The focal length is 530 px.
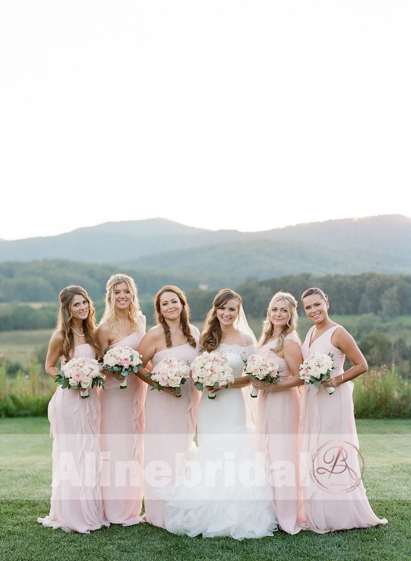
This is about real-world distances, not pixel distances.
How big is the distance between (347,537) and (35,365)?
11712mm

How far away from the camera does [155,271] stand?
3834 cm

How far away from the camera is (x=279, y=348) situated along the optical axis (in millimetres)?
5727

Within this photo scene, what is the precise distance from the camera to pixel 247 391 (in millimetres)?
6094

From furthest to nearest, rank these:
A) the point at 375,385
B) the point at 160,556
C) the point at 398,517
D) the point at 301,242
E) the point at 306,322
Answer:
the point at 301,242 → the point at 306,322 → the point at 375,385 → the point at 398,517 → the point at 160,556

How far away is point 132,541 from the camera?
5359 mm

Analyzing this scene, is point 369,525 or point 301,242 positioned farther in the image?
point 301,242

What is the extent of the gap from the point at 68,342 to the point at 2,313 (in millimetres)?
23959

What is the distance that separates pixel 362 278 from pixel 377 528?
18.6m

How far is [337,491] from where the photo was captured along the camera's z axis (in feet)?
18.0

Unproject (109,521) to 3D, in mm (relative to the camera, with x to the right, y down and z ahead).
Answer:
(-1052, 2641, 5824)

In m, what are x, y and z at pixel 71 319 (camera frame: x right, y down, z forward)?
(-1.49, 0.44, 5.93)

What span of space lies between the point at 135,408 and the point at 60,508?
1.29 m

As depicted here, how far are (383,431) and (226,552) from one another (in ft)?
23.1

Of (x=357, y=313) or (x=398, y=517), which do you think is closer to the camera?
(x=398, y=517)

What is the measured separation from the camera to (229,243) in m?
42.7

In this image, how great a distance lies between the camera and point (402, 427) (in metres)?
11.6

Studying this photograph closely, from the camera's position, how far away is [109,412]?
5.98 meters

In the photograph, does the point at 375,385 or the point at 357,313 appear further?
the point at 357,313

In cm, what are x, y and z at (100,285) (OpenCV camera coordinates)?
(-667, 33, 3372)

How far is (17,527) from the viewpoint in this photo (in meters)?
5.81

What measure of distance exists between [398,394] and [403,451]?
11.8ft

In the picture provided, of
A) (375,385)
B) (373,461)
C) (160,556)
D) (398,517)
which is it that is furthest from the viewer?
(375,385)
